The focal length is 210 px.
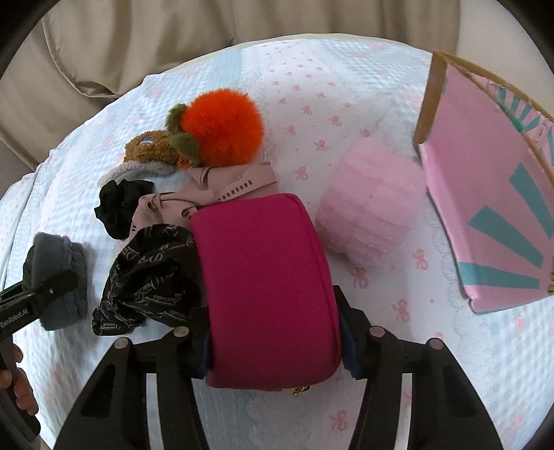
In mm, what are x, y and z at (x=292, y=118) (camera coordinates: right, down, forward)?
(16, -120, 196)

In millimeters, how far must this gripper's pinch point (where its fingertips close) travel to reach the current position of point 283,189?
77

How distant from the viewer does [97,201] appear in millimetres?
202

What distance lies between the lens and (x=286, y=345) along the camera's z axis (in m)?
0.078

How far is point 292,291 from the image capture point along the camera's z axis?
0.087 m

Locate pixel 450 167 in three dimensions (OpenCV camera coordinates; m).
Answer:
(0.115, -0.045, 0.101)

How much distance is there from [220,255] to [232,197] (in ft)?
0.191

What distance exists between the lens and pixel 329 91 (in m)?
0.214

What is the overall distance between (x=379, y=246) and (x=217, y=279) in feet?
0.260

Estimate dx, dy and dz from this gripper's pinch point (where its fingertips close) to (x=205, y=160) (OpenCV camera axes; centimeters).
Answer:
(-5.8, -9.6, 2.4)

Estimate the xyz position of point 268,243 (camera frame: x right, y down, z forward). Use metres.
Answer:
(-0.004, 0.004, 0.097)

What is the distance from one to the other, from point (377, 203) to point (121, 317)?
17.4cm

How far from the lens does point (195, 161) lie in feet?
0.503

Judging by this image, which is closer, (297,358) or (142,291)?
(297,358)

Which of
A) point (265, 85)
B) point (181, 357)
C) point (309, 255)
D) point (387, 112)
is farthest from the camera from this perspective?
point (265, 85)

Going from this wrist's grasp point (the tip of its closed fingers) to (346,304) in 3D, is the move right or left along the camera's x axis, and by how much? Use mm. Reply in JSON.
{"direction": "right", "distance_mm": 32}

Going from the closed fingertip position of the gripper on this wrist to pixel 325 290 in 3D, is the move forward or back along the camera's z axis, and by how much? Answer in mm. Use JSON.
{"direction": "back", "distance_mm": 41}

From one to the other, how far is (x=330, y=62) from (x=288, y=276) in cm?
36.0

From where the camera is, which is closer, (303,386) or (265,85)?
(303,386)

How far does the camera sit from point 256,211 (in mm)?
105

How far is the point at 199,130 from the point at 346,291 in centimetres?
14.9

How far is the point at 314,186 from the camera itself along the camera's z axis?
0.511 ft

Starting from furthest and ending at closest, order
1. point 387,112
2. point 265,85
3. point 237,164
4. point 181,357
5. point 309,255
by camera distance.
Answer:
point 265,85 > point 387,112 > point 237,164 > point 309,255 > point 181,357

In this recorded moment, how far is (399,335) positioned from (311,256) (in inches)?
3.03

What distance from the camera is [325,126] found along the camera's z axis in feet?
0.603

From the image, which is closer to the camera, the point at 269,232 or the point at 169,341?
the point at 169,341

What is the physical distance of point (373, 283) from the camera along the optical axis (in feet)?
0.386
